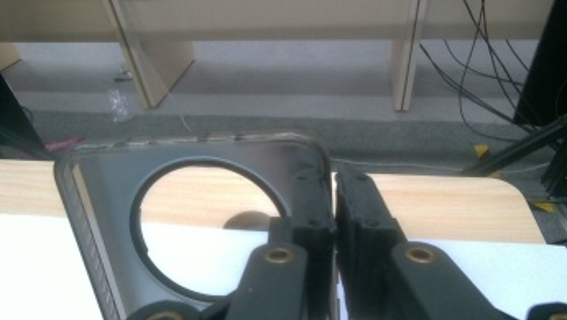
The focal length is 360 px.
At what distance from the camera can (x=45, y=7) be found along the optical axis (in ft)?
5.000

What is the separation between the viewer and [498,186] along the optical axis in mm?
325

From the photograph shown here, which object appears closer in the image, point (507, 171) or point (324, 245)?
point (324, 245)

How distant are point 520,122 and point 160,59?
1564mm

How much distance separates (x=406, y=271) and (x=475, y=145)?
1.519 meters

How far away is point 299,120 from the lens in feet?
5.288

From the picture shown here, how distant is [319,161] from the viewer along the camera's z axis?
123 millimetres

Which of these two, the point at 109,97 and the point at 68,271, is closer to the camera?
the point at 68,271

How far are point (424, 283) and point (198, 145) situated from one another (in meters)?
0.089

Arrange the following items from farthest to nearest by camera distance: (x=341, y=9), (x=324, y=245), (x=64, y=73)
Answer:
(x=64, y=73) > (x=341, y=9) > (x=324, y=245)

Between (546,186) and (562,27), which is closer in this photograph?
(562,27)

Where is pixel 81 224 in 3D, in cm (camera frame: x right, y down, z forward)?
(-7.8, 2.5, 13.9)

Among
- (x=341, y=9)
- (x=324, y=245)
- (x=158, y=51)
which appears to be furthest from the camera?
(x=158, y=51)

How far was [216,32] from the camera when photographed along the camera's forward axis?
1524 mm

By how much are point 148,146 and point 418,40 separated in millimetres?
1479

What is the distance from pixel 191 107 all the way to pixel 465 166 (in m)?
1.245

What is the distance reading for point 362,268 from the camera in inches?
2.99

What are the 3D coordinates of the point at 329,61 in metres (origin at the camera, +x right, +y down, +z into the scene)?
(0.266, -0.567, 2.072)

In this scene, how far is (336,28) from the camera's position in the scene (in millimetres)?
1458

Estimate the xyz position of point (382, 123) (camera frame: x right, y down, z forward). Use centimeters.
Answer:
(43.1, -15.7, 155.1)

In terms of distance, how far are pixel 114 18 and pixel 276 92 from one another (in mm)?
774

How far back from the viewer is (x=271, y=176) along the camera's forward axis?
5.02 inches

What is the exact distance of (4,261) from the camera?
29.1cm
